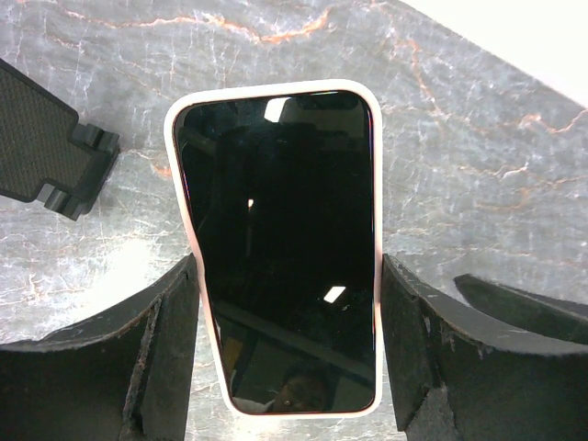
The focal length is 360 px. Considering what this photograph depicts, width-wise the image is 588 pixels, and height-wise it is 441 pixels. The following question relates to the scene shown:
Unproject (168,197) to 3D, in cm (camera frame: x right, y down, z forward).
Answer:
(-11.4, -2.1, 31.4)

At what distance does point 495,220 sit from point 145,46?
0.395 meters

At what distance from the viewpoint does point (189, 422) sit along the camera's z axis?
0.310 m

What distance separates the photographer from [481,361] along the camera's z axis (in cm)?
6.7

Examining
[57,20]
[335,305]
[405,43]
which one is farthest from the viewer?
[405,43]

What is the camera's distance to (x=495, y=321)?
0.085m

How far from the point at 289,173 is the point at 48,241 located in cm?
26.0

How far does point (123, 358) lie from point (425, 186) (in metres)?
0.354

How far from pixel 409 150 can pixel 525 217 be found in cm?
16.3

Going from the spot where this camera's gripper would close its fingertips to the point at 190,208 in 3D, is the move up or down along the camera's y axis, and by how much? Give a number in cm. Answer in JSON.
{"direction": "up", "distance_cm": 2.4}

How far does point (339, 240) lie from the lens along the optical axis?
0.136 meters

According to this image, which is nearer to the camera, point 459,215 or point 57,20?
point 57,20

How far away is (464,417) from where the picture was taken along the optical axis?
0.247ft

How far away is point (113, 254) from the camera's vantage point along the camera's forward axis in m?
0.301

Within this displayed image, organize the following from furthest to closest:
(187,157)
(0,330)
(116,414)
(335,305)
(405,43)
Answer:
(405,43) → (0,330) → (335,305) → (187,157) → (116,414)

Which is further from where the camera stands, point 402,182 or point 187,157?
point 402,182

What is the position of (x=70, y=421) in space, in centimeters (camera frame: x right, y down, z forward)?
(-4.0, 3.5, 6.3)

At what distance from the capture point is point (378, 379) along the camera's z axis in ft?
0.530

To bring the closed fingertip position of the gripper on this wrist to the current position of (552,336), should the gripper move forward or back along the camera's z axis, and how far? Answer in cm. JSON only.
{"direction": "forward", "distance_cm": 4.8}

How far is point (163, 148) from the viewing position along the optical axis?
31.5cm

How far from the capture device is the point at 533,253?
1.343 ft

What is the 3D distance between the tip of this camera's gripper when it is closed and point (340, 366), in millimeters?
51

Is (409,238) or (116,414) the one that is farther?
(409,238)

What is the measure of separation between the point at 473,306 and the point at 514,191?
245mm

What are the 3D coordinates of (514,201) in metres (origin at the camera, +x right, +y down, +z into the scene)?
(0.245, -0.023, 0.406)

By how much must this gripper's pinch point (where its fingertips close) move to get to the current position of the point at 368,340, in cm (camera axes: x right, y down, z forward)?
(3.1, 3.2, 0.4)

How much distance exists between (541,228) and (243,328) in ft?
1.320
